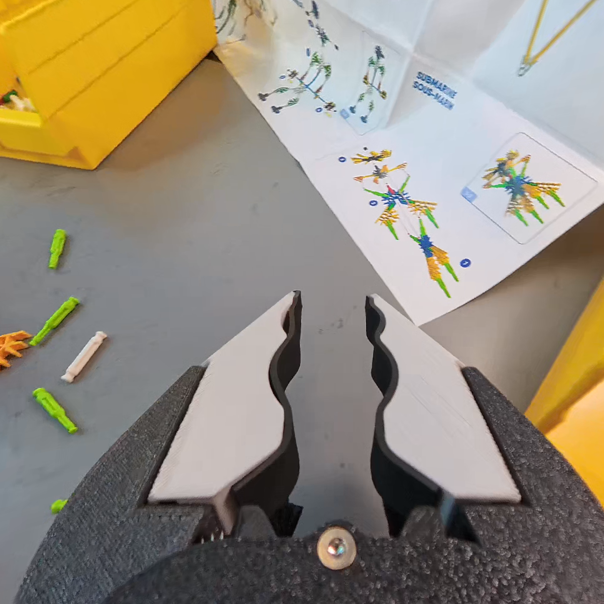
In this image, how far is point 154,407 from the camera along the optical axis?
0.084 m

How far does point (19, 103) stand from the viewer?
39.7cm

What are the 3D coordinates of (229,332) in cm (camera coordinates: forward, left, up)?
(21.8, 4.3, -2.2)

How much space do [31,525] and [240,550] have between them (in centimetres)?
18.1

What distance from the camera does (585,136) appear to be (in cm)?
19.5

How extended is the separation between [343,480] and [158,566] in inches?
4.99

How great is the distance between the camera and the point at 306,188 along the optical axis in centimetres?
29.3

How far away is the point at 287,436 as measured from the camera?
7.2cm

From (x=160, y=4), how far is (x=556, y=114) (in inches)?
14.61

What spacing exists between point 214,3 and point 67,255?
0.420 metres

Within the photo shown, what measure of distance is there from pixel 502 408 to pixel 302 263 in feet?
0.603

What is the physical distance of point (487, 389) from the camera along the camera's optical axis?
3.19 inches

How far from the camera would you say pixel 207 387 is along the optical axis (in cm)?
8.9

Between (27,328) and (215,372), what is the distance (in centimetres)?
21.0

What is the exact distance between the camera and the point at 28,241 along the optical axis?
291 millimetres

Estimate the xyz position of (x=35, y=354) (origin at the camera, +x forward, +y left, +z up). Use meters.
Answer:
(0.226, 0.163, -0.036)

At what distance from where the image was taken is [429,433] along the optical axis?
0.230 ft

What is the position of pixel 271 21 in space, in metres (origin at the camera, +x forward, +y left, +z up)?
(0.415, 0.028, 0.306)
